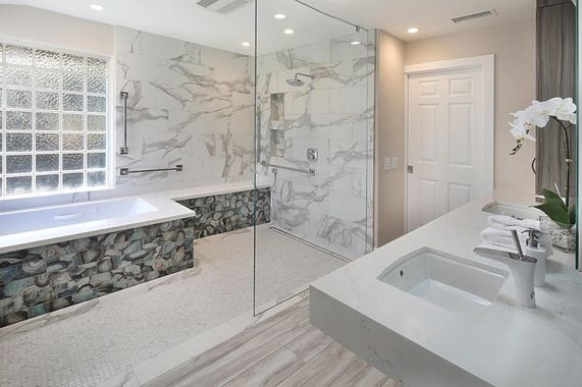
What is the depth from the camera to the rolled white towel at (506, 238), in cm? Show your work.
Edges: (480, 235), (525, 242)
Real size across the view ≈ 19.2 cm
Apparent size = √((525 - 480)² + (242 - 235)²) = 46 px
Focal length ≈ 330 px
Distance = focal length × real size / apparent size = 330 × 19.2 / 46 = 137.7 cm
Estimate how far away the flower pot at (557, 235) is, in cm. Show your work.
Edges: (539, 218), (575, 230)
Real size across the view ≈ 15.7 cm
Apparent size = √((575 - 539)² + (230 - 218)²) = 38 px
Distance = focal length × real size / apparent size = 330 × 15.7 / 38 = 136.3 cm
